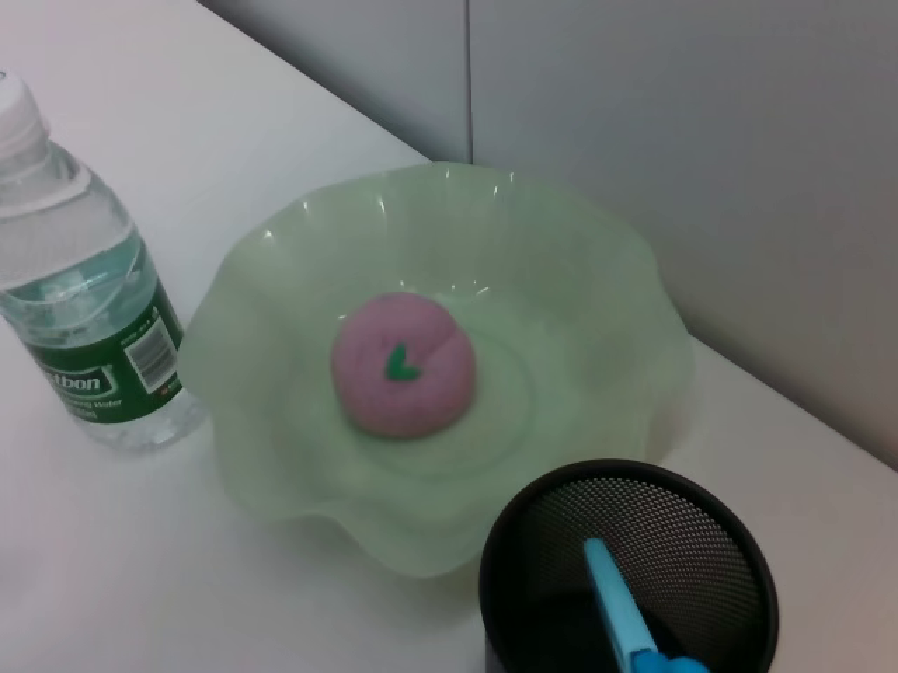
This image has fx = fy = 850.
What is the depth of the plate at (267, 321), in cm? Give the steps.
True span ≈ 21.4 cm
Edges: (223, 478), (633, 233)
Span in pixels = sqrt((633 - 223)^2 + (478 - 233)^2) = 478 px
Distance from the camera = focal length * true span / span in pixels = 850 * 21.4 / 478 = 38.1 cm
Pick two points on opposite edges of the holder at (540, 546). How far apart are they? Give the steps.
True span ≈ 8.2 cm
Edges: (480, 566), (766, 566)
Span in pixels = 766 - 480 = 286 px
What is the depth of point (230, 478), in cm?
32.9
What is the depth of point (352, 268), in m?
0.429
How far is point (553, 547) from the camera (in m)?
0.295
